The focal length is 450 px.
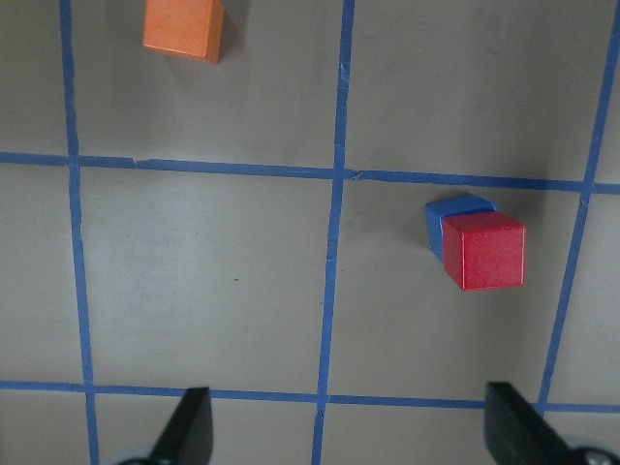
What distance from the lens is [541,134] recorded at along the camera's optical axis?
416mm

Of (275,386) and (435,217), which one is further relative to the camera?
(275,386)

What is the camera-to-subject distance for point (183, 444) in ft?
0.376

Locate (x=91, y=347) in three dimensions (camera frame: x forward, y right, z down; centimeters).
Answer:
(46.4, -23.3, 12.2)

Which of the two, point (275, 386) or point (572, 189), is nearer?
point (572, 189)

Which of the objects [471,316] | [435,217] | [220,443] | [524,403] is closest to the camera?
[524,403]

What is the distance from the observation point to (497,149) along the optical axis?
41.9 cm

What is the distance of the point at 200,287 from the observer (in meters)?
0.449

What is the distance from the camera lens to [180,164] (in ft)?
1.374

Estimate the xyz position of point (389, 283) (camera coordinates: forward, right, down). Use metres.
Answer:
(0.451, 0.075, 0.054)

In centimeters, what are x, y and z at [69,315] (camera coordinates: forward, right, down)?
(45.5, -25.1, 8.7)

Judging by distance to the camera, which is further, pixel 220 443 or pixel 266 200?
pixel 220 443

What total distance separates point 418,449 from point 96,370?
0.360 metres

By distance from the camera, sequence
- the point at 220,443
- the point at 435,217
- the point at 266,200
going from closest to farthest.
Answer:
the point at 435,217
the point at 266,200
the point at 220,443

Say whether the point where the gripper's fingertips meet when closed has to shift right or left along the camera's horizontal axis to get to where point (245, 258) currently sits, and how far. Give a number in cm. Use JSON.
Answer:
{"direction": "left", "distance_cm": 8.0}

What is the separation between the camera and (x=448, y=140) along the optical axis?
1.367 feet

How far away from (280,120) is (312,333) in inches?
8.52

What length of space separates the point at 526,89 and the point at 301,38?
8.20 inches

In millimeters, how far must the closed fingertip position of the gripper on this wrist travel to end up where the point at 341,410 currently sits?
354

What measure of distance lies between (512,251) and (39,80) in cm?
42.9

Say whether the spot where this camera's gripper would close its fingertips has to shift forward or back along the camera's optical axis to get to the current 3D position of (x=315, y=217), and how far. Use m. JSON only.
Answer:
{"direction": "forward", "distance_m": 0.273}

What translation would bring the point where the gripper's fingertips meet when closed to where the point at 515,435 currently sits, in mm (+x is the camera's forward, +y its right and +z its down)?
(-37, 44, -4)

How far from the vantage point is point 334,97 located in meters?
0.406

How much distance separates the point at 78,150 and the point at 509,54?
0.401 meters

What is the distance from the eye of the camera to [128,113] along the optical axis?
1.335 feet

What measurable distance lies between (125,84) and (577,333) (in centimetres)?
51.0

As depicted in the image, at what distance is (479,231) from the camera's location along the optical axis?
339 mm
